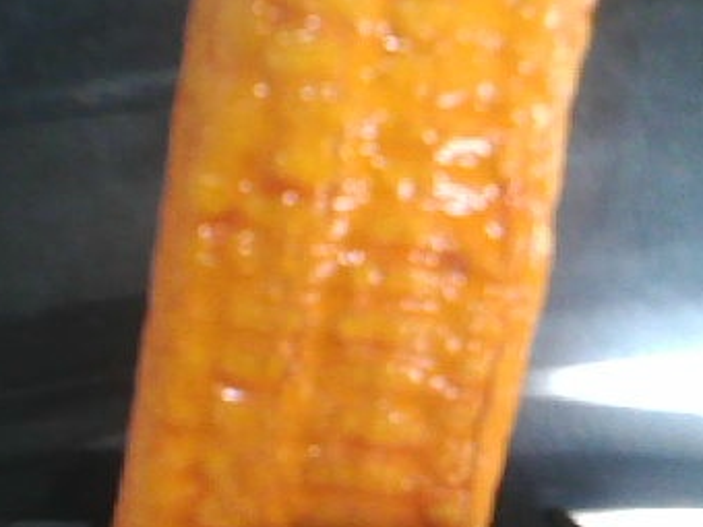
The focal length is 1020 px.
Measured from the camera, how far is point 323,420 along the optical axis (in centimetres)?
8.6

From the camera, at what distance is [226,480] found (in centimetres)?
8.6

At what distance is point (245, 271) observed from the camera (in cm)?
8.5

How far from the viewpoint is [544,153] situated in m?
0.091

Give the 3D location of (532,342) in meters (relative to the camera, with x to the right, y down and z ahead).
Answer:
(0.022, 0.010, 0.130)

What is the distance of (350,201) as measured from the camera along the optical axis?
0.282ft

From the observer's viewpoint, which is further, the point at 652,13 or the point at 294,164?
the point at 652,13

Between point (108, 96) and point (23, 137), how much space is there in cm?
1.2

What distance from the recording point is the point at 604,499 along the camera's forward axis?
13.3 cm

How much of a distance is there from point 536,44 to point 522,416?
2.23 inches

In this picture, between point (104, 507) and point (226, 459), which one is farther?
point (104, 507)

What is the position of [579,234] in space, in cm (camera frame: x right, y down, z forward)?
(2.8, -0.3, 12.8)

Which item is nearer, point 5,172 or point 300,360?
point 300,360

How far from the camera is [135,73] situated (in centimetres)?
12.6

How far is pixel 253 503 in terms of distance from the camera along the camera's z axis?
0.281 ft

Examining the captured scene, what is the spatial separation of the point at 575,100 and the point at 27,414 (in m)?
0.080

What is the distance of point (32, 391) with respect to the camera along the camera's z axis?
0.131 meters

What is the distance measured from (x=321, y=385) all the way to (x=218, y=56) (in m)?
0.029

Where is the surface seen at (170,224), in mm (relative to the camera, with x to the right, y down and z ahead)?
(-16, -3, 88)

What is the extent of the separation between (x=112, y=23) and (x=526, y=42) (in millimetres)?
58
